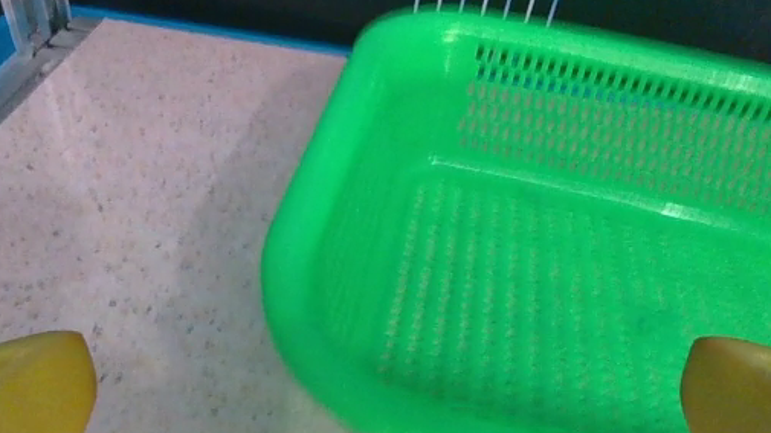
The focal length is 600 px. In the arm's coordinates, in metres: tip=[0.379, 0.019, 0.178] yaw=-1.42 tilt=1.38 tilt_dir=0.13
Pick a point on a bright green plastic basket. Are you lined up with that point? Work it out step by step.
Bright green plastic basket: at (527, 208)
Going straight down, the gripper lands: below the picture
Error right in the picture ≈ 0.110 m
Error up in the picture ≈ 0.220 m
Picture right, in the arm's axes = (cos(yaw), sin(yaw)) = (cos(-1.42), sin(-1.42)) = (0.150, -0.989)
Picture up, in the arm's axes = (-sin(yaw), cos(yaw)) = (0.989, 0.150)
Move = error right × picture right + error up × picture up = 0.110 × (0.150, -0.989) + 0.220 × (0.989, 0.150) = (0.234, -0.076) m
New position = tip + move = (0.379, 0.019) + (0.234, -0.076) = (0.613, -0.057) m
Distance to move = √(0.234² + (-0.076)²) = 0.246 m
Lined up (within 0.02 m)? 0.246 ≥ 0.02, so no
